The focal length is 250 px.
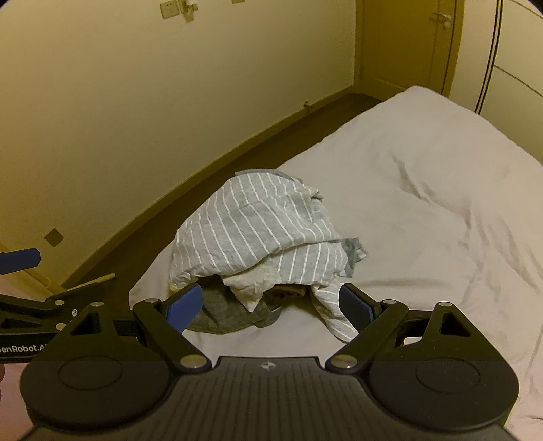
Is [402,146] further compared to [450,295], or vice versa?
[402,146]

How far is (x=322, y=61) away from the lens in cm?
129.2

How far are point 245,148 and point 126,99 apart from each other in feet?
2.445

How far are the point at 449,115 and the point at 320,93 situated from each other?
0.950 meters

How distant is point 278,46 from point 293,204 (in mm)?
1135

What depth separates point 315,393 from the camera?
0.046m

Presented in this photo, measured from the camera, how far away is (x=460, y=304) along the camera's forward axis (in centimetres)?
38.5

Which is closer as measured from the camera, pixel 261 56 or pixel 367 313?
pixel 367 313

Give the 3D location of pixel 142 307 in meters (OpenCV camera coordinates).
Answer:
(-0.048, 0.029, 0.083)

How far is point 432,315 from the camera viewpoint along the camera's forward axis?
73 mm

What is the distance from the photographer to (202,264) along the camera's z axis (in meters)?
0.354

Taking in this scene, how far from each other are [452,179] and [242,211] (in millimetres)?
563

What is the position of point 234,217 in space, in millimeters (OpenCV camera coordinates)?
(-55, -22, 392)

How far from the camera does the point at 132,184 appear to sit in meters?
1.078

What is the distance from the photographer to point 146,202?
3.932 ft

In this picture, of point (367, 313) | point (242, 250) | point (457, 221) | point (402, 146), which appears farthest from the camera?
point (402, 146)

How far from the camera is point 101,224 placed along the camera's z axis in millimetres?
1084

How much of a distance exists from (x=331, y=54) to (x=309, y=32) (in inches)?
10.28

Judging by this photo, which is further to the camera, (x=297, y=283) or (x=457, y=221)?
(x=457, y=221)

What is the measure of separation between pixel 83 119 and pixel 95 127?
0.073m

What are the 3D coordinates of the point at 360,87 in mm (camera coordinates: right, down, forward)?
(697, -1106, 1607)

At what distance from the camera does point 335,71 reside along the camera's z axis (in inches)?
55.44

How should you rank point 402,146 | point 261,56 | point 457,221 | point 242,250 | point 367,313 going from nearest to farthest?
point 367,313 → point 242,250 → point 457,221 → point 402,146 → point 261,56
